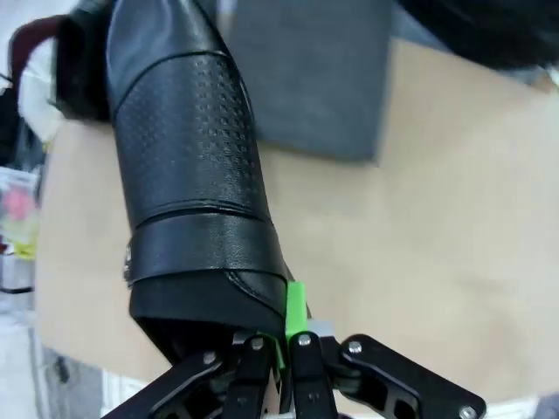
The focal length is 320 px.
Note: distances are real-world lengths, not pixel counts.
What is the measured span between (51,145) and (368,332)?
23.12 inches

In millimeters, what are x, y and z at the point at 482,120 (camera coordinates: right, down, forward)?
(338, -157, 442)

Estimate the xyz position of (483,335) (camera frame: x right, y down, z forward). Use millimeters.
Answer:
(328, 196, 415)

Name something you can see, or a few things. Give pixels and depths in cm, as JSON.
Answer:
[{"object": "stand", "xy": [306, 78], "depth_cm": 35.9}, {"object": "loafer", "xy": [188, 175], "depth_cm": 12.0}]

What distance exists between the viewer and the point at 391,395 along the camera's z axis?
0.085m

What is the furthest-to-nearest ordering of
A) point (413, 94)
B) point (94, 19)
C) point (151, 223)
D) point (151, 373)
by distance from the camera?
1. point (413, 94)
2. point (151, 373)
3. point (94, 19)
4. point (151, 223)

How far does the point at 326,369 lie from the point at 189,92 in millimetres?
123

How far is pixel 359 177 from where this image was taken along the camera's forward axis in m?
0.433

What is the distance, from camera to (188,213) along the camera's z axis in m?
0.116

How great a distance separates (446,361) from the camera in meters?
0.412

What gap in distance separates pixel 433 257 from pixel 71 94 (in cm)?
52.0

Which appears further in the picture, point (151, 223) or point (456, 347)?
point (456, 347)

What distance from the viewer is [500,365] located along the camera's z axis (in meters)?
0.410

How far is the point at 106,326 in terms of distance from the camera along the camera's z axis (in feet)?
1.364

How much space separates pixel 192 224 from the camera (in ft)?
0.374

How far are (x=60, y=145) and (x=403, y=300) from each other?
595mm

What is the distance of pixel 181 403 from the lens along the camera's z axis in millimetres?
85

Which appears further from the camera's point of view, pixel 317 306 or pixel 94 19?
pixel 317 306
